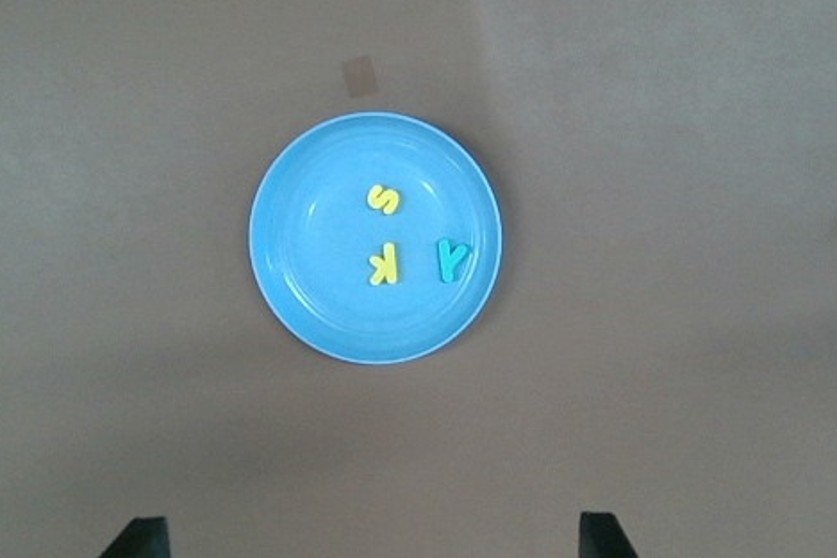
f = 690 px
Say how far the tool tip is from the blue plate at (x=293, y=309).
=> Looks like 40.7 cm.
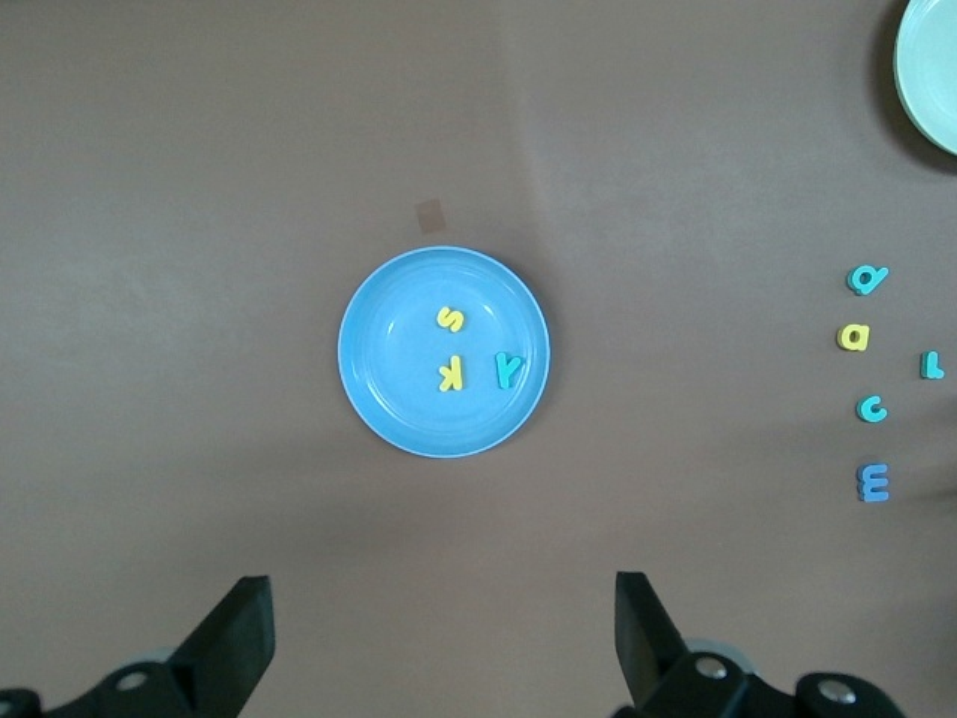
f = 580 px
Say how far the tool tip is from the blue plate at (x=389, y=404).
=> Looks like 40.8 cm.
